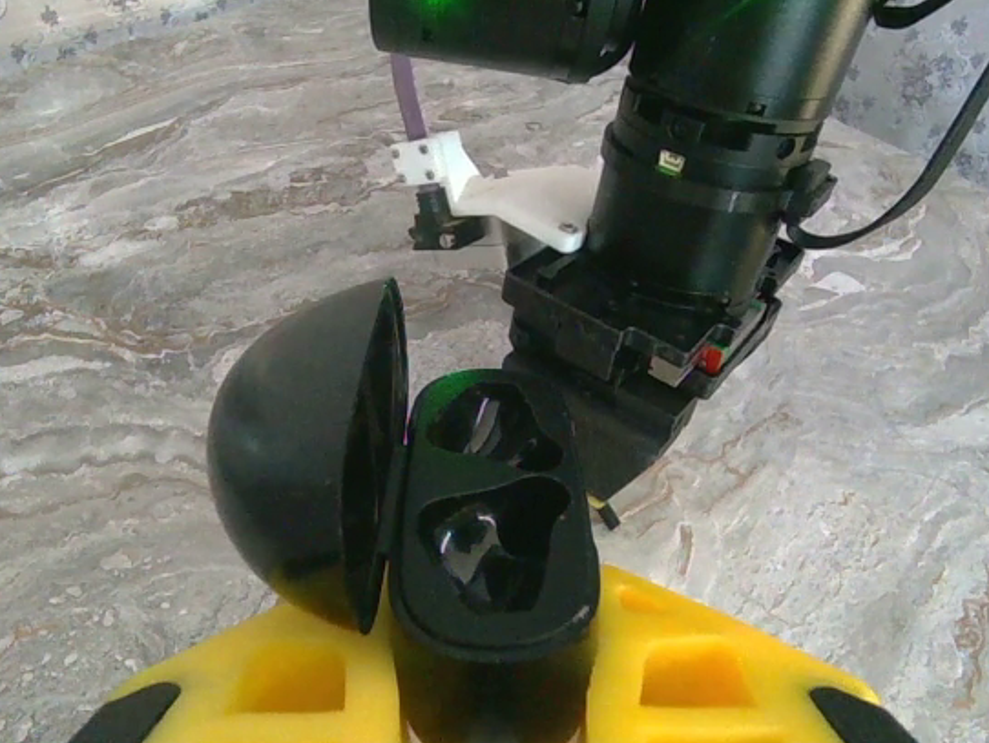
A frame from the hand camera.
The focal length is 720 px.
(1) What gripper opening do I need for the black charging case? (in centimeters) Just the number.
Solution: 4.5
